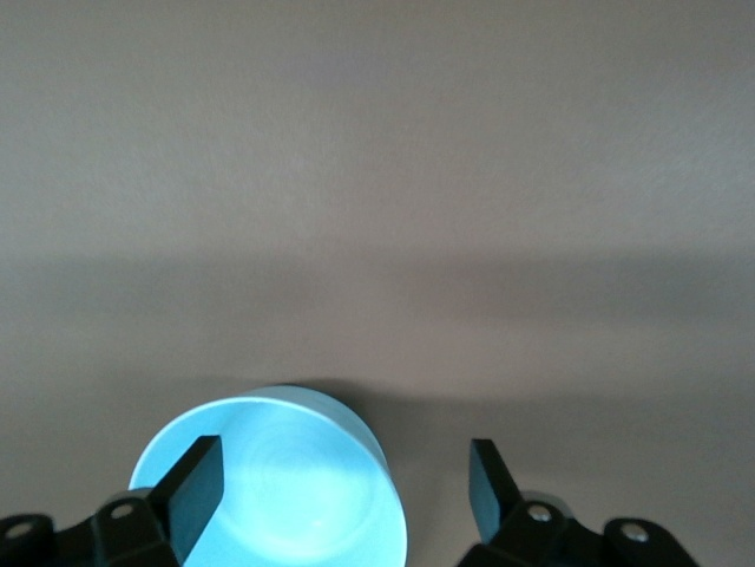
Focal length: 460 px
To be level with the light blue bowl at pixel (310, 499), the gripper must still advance 2.3 inches.
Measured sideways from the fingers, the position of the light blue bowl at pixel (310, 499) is 0.9 inches left.
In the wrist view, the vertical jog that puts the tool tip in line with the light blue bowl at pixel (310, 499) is 2.1 inches down.
